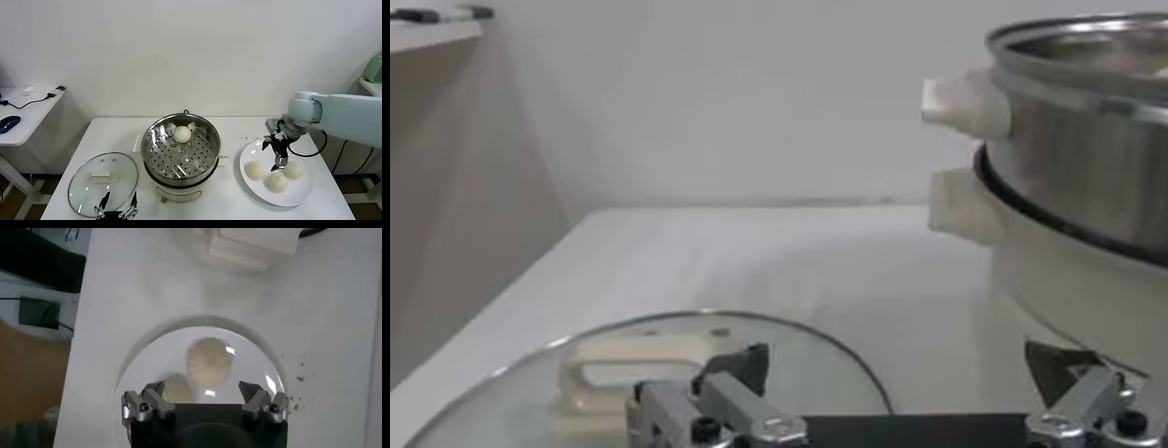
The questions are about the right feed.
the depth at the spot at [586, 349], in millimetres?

It's about 375 millimetres away.

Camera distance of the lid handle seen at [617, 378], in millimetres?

Approximately 376 millimetres.

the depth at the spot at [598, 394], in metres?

It's roughly 0.377 metres from the lens.

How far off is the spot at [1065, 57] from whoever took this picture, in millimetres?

386 millimetres, roughly.

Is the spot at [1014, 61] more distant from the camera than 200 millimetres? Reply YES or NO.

YES

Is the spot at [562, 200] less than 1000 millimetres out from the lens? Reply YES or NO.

YES

